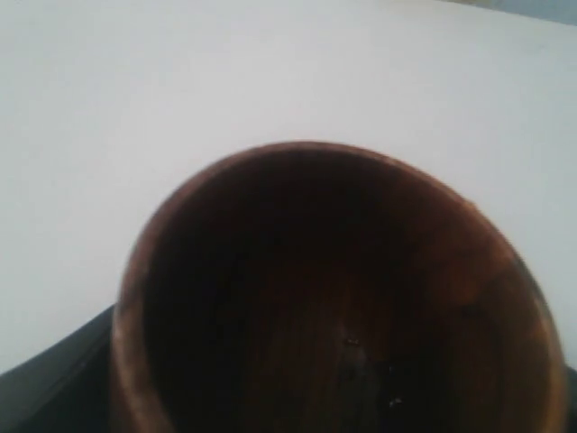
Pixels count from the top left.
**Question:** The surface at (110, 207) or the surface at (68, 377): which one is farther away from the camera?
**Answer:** surface at (110, 207)

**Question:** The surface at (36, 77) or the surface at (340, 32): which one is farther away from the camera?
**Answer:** surface at (340, 32)

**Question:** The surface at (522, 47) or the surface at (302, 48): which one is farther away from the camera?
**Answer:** surface at (522, 47)

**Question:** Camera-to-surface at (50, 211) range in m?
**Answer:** 0.171

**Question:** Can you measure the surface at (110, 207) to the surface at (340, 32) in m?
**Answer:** 0.222

